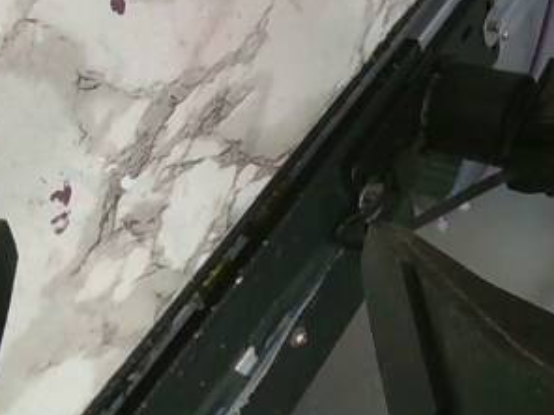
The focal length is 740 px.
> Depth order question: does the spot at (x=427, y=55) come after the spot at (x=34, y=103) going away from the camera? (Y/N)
Y
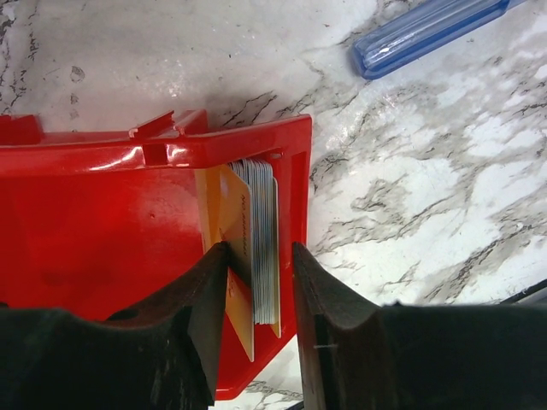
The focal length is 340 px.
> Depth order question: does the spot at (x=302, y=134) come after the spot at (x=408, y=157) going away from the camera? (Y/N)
N
